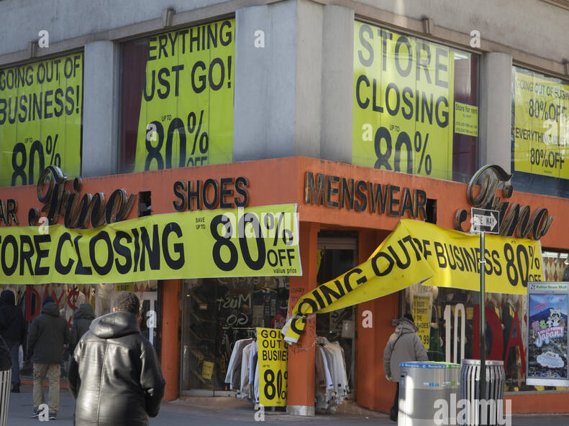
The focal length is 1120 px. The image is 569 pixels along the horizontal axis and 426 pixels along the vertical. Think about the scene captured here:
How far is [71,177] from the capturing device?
22650 millimetres

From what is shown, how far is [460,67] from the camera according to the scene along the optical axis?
2168 cm

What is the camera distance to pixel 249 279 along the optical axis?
19.9 m

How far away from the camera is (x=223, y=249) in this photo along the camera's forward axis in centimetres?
1879

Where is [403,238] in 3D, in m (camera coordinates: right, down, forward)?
(2.00, 0.42, 18.73)

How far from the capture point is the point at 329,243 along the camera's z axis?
2019 centimetres

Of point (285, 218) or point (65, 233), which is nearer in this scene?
point (285, 218)

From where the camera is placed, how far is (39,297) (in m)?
23.2

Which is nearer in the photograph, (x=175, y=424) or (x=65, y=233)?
(x=175, y=424)

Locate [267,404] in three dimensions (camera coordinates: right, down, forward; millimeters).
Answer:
(-272, 3162, 18334)

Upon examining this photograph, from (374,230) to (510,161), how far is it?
4.14m

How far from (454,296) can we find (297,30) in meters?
6.02

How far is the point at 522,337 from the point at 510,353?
0.56 metres

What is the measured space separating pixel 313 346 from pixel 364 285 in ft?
4.36

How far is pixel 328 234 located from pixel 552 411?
6399 millimetres

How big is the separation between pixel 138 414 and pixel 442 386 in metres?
8.81

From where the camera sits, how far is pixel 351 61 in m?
19.1

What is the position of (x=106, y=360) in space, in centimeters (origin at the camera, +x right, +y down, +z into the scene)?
(-125, 104, 780)

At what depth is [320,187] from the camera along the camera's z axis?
17.9 meters

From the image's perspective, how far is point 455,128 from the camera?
21.5m

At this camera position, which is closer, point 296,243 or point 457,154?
point 296,243
